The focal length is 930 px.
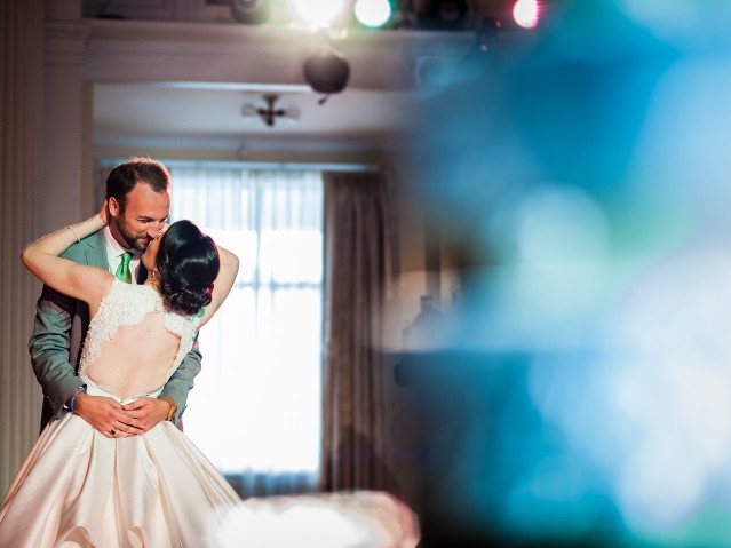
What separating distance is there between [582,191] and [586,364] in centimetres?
92

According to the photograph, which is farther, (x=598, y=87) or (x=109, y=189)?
(x=598, y=87)

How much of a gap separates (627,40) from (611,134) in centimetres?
46

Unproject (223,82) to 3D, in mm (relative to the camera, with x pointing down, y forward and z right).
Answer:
(-1091, 5310, -810)

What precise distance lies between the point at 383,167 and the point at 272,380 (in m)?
2.08

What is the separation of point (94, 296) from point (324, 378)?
5.82 meters

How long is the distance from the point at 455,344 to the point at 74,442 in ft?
15.0

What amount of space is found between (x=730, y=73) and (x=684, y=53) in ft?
0.90

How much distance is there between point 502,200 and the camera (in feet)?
19.5

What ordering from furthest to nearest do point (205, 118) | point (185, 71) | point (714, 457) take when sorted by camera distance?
point (205, 118)
point (185, 71)
point (714, 457)

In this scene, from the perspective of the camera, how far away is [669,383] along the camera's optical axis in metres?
4.40

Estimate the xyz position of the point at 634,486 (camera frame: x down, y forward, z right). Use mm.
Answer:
(1061, 4675, 1341)

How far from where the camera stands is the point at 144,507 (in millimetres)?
2089

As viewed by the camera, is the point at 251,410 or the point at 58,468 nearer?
the point at 58,468

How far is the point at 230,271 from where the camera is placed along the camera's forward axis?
2.30 m

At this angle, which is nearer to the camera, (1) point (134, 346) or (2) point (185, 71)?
(1) point (134, 346)

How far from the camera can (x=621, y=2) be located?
460cm

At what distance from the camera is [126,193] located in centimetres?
217

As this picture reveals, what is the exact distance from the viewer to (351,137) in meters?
7.92

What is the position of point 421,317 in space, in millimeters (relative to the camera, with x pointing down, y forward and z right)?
(330, 7076, 425)

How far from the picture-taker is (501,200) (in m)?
5.96

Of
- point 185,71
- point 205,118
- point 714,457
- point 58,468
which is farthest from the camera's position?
point 205,118

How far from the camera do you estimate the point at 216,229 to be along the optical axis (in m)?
7.87
